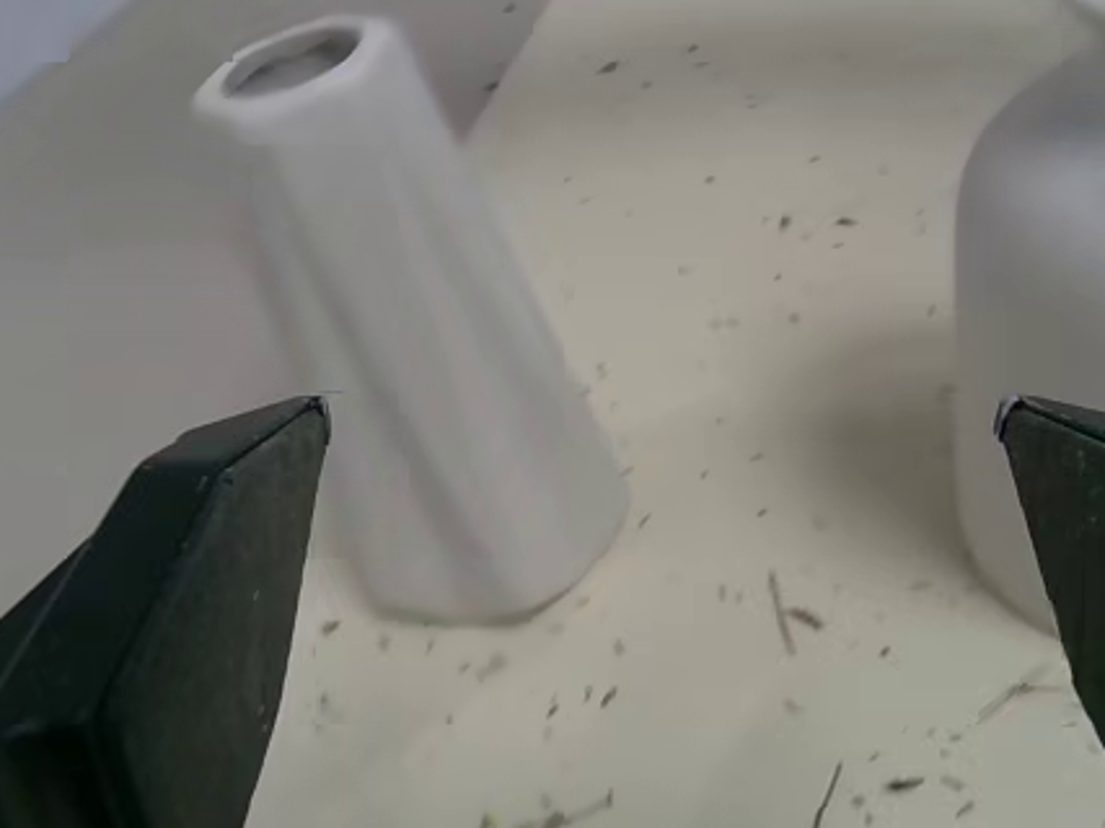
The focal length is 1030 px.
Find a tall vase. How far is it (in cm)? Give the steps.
Location: (474, 495)
Endpoints: (249, 50), (525, 612)
Size in the image = √((525 - 249)² + (612 - 50)²) = 626 px
Actual size ≈ 13.0 cm
Depth = focal length · actual size / size in the image = 1030 · 13.0 / 626 = 21.4 cm
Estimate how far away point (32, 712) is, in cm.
5.9
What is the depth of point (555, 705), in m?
0.210
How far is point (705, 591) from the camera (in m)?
0.221
